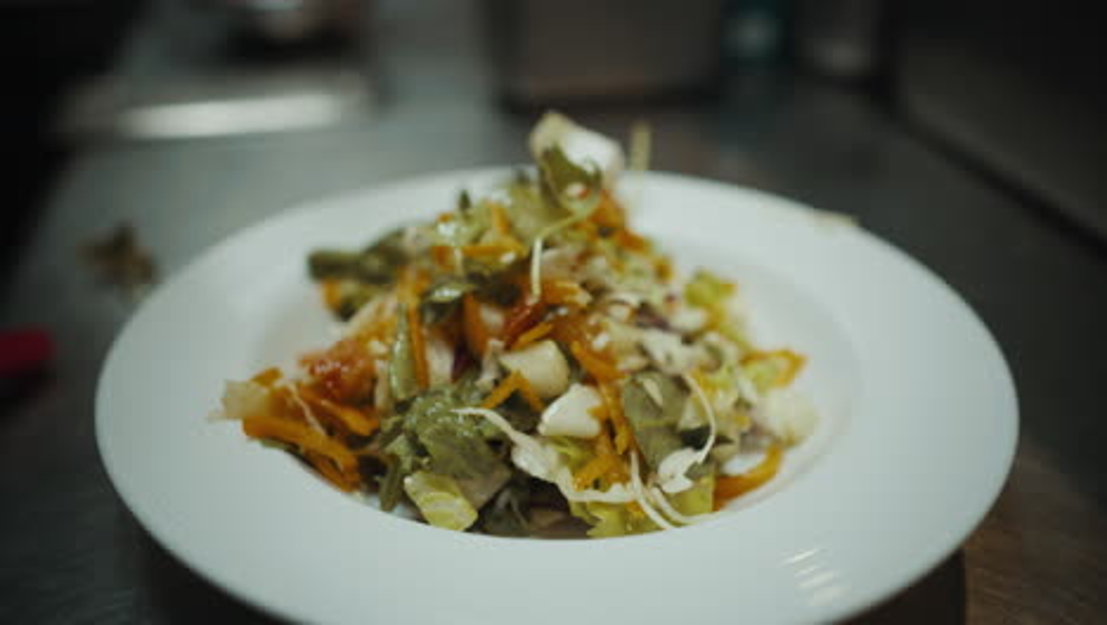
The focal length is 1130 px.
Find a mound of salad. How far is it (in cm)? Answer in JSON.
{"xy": [531, 365], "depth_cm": 31.4}
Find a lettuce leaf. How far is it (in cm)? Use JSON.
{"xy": [654, 415], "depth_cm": 31.2}
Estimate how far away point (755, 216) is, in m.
0.414
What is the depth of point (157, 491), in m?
0.275
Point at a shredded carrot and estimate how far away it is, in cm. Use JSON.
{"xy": [299, 439], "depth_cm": 30.6}
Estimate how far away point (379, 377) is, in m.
0.326
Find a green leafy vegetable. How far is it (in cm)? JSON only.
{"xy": [363, 261], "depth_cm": 38.8}
